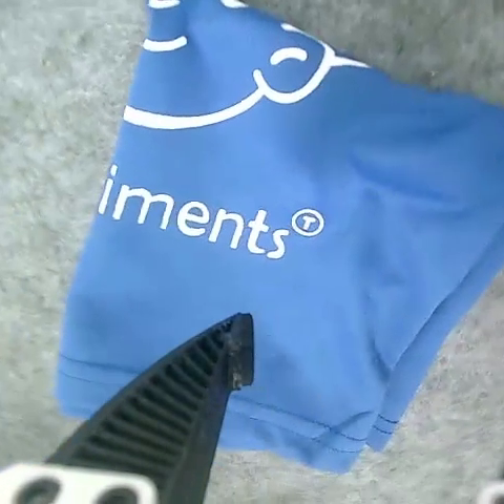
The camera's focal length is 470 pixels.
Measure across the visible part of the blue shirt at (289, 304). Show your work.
True span ~ 18.3 cm
Edges: (251, 449), (355, 61)
Apparent span = sqrt((355 - 251)**2 + (449 - 61)**2) = 402 px
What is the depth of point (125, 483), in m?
0.073
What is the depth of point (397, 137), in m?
0.169
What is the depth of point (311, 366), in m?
0.214
